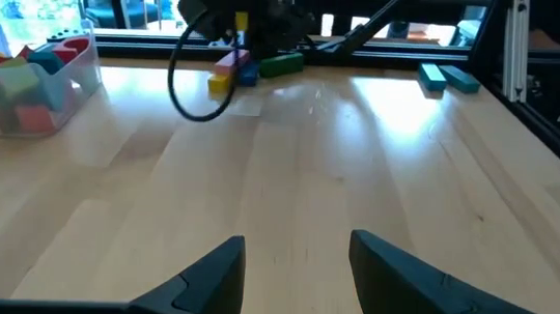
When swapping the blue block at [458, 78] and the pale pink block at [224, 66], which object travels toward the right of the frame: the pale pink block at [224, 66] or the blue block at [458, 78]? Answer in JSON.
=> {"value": "the pale pink block"}
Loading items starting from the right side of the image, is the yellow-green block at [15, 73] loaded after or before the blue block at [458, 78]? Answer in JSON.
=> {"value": "after"}
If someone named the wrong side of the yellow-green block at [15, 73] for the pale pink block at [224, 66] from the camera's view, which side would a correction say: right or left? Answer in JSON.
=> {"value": "right"}
